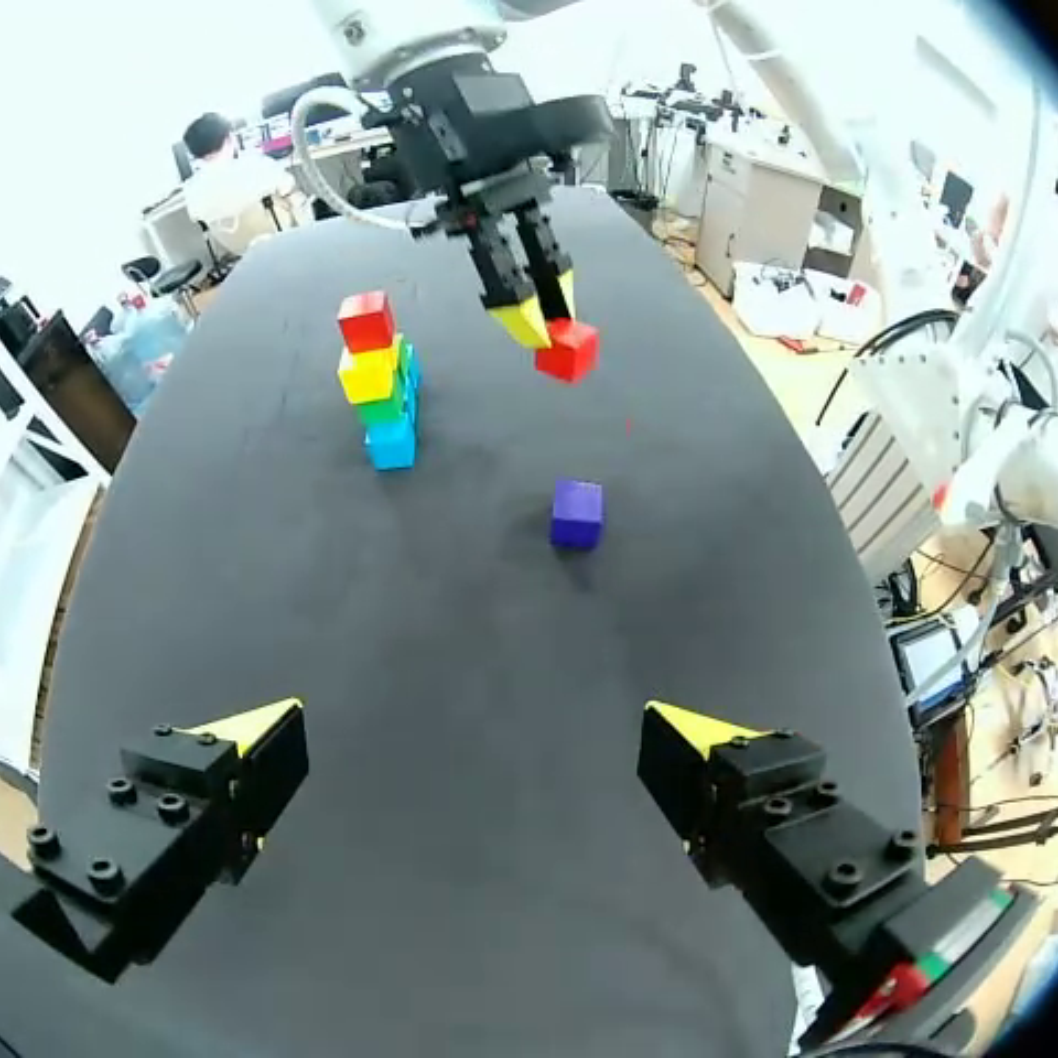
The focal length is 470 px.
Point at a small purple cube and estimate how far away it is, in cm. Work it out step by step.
Location: (578, 512)
Endpoints: (577, 481), (577, 547)
Size in the image = 547 - 481 = 66 px
Actual size ≈ 4.2 cm
Distance = focal length × actual size / size in the image = 470 × 4.2 / 66 = 29.9 cm
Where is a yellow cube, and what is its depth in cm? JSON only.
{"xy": [369, 373], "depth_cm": 28.3}
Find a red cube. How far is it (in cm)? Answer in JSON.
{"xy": [369, 329], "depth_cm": 27.2}
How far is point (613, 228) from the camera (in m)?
0.56
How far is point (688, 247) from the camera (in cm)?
201.6
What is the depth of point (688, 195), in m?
2.01
